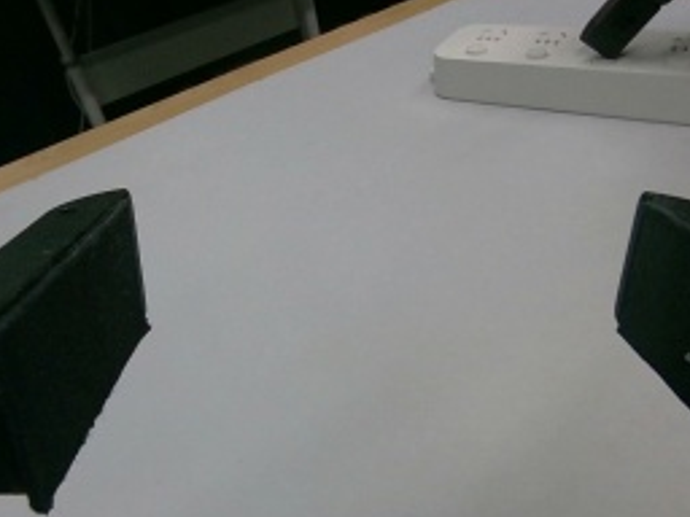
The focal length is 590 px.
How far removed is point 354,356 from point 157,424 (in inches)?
3.37

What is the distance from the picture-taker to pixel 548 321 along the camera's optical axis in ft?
0.815

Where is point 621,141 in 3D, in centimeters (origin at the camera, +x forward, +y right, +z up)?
(34.6, 16.4, 7.0)

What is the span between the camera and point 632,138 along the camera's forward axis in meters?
0.346

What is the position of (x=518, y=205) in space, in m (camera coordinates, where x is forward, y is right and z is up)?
(0.313, 0.093, 0.028)

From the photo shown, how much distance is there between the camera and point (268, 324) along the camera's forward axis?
275 millimetres

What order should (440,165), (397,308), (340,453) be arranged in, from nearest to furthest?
1. (340,453)
2. (397,308)
3. (440,165)

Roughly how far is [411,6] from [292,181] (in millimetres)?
377

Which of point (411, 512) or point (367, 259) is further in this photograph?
point (367, 259)

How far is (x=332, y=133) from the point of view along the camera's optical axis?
419 millimetres

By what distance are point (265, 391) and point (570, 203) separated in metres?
0.185

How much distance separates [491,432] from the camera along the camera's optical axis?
212 millimetres

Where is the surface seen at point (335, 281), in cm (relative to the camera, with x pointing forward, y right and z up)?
(29.1, -0.5, -1.1)

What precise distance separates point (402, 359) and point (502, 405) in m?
0.045

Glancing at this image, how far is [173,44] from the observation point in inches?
69.88

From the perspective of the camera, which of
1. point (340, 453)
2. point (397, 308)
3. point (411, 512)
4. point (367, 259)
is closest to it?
point (411, 512)

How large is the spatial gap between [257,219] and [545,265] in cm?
16.5

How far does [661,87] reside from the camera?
342 mm

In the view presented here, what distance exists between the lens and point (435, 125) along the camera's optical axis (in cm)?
40.1

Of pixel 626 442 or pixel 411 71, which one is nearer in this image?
pixel 626 442

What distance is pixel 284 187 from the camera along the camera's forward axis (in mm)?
370

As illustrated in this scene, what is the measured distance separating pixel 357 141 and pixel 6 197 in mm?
262

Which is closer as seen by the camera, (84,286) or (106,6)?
(84,286)
